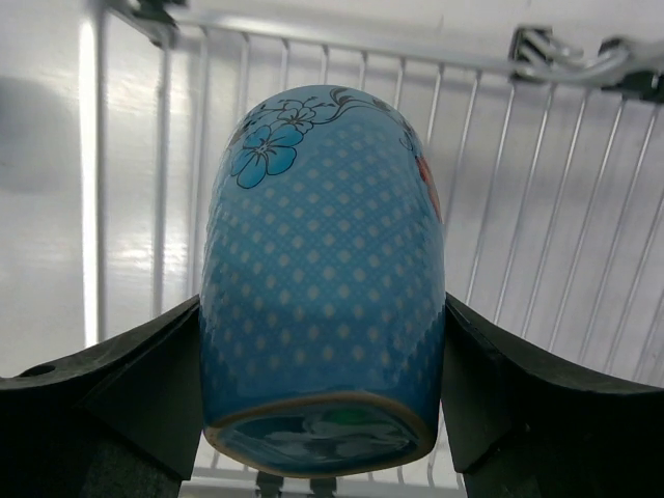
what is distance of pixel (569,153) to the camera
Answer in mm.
Approximately 305 millimetres.
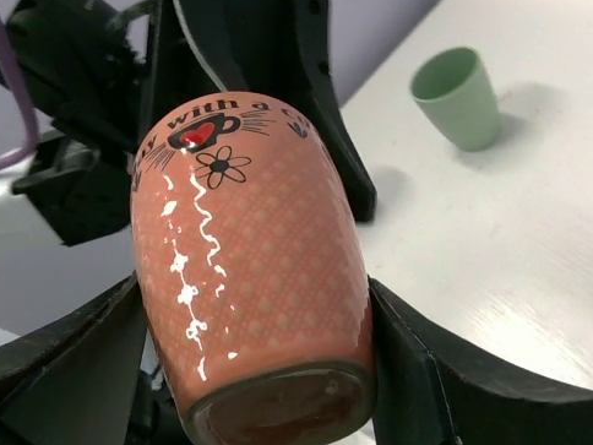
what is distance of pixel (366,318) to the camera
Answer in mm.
Approximately 114 millimetres.
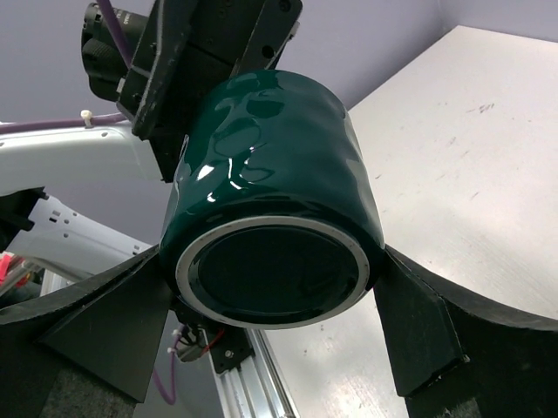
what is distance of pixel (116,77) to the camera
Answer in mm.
Approximately 265 millimetres.
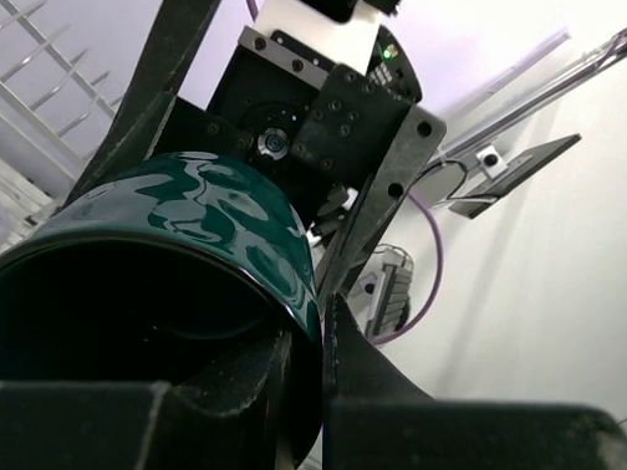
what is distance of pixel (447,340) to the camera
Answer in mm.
Approximately 1421 millimetres.
